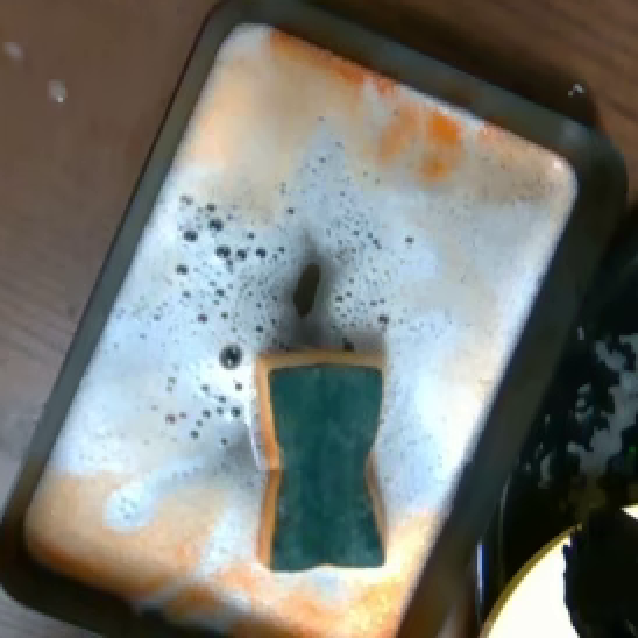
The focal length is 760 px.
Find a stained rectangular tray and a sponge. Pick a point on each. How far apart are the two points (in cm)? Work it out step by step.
Stained rectangular tray: at (192, 320), depth ≈ 34.0 cm
Sponge: at (322, 387), depth ≈ 32.1 cm
Offset across the image ≈ 6.3 cm
Depth offset = 34.0 − 32.1 = 1.9 cm
Straight-line distance = √(offset across the image² + depth offset²) = √(6.3² + 1.9²) = 6.6 cm
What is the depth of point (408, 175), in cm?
34.2
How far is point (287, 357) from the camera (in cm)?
33.3
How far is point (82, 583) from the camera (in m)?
0.34
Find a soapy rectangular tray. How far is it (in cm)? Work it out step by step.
Position in the image: (73, 601)
Opposite edges: (98, 275), (518, 448)
Apparent size = √((518 − 98)² + (448 − 275)²) = 454 px
Real size ≈ 20.3 cm
Distance from the camera = focal length × real size / apparent size = 760 × 20.3 / 454 = 34.0 cm
